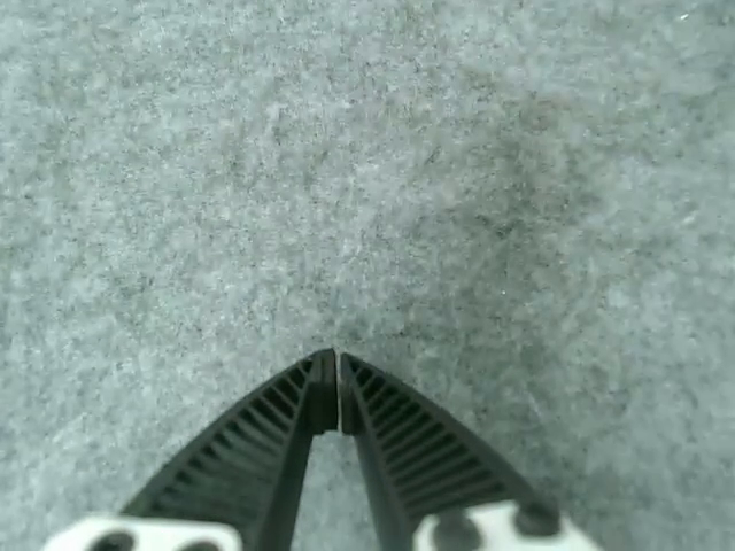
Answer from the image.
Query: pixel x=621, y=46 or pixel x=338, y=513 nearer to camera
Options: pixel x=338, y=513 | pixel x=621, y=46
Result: pixel x=338, y=513
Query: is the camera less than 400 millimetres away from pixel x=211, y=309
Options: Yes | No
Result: Yes
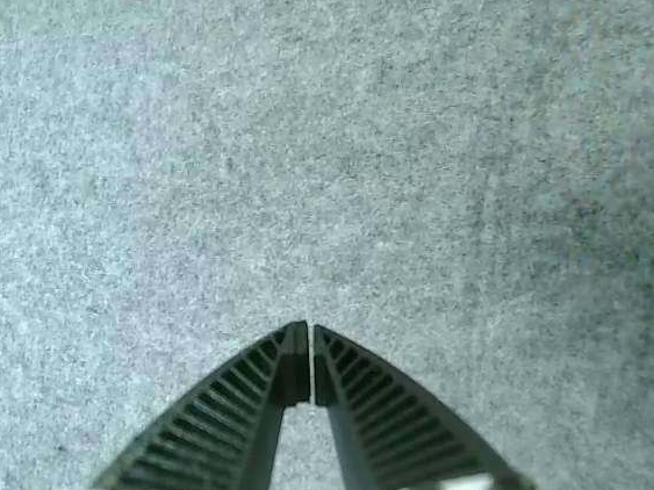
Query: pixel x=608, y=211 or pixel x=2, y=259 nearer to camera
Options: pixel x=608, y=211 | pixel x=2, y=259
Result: pixel x=608, y=211
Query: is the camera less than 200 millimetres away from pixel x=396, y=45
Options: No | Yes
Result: No
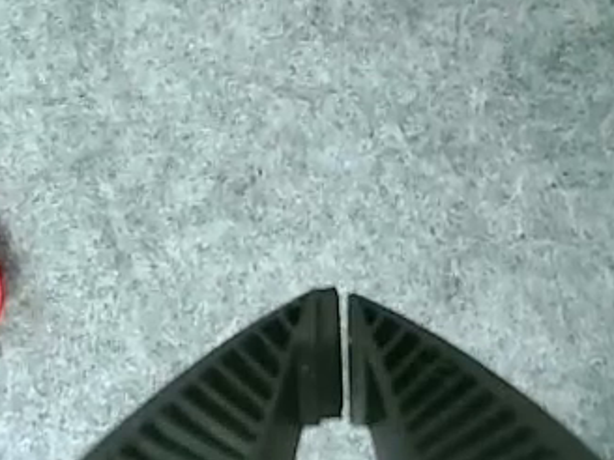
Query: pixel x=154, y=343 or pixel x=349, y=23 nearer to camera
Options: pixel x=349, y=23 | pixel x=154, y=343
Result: pixel x=349, y=23
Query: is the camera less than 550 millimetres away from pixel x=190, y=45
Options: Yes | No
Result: Yes
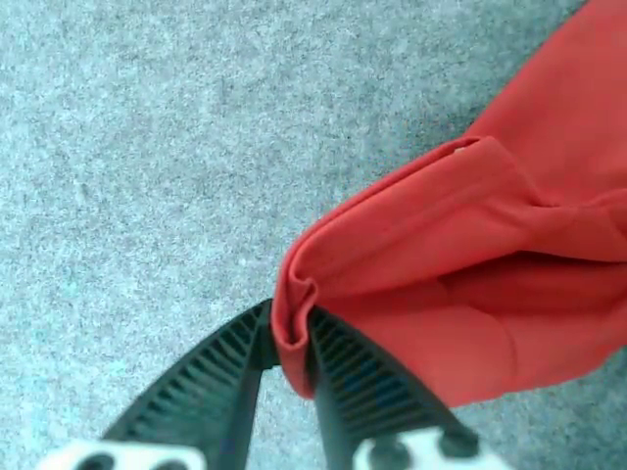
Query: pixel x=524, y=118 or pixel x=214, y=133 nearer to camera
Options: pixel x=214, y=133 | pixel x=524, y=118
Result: pixel x=524, y=118
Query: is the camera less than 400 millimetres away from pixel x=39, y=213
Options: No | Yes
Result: Yes
